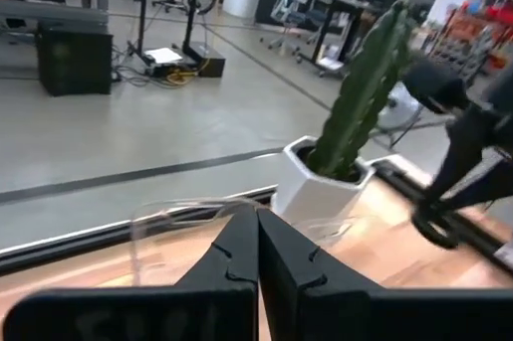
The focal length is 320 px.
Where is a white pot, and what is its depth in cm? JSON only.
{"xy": [312, 197], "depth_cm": 47.3}
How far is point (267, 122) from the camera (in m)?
2.94
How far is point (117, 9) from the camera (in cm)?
439.2
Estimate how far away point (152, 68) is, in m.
3.13
